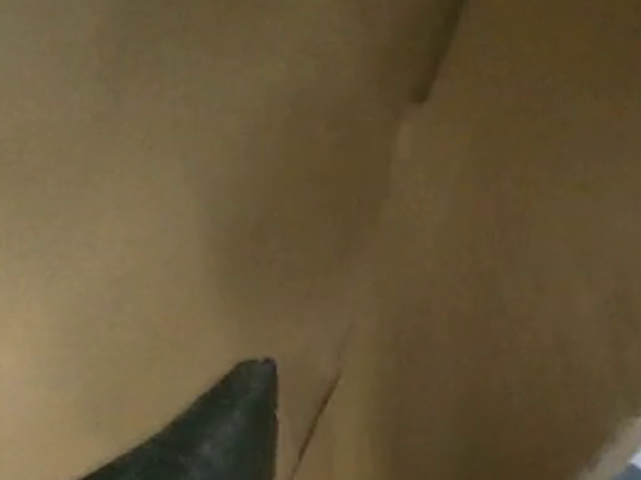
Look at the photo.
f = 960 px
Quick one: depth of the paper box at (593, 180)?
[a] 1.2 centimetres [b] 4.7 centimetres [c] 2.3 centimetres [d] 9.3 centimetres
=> d
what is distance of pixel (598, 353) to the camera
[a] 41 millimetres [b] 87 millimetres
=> b
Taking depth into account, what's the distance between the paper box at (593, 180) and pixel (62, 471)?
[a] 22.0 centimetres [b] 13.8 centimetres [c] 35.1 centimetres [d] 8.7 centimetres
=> b
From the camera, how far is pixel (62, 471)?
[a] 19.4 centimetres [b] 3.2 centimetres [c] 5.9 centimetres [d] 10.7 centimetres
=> a
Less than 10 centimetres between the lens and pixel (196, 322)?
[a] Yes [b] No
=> b
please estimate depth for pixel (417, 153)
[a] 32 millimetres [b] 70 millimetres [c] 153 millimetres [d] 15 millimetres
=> c
